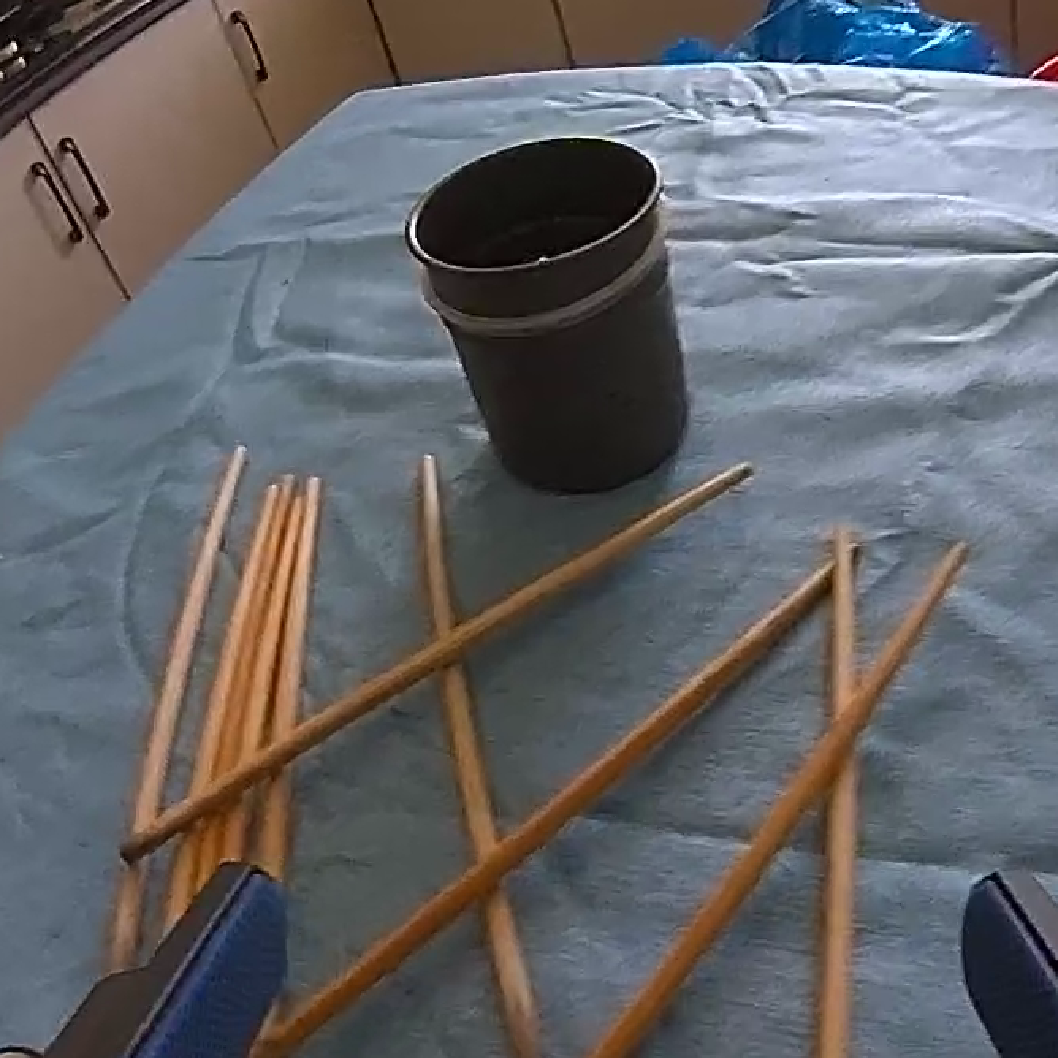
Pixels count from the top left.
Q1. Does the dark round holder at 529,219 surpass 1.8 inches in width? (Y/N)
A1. Y.

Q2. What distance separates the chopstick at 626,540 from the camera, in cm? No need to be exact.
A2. 31 centimeters.

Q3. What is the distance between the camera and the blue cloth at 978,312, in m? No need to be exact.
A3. 0.37 meters.

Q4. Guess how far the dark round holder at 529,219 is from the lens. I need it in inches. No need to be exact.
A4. 13 inches.

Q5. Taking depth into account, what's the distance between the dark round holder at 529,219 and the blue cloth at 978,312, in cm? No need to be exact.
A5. 18 centimeters.

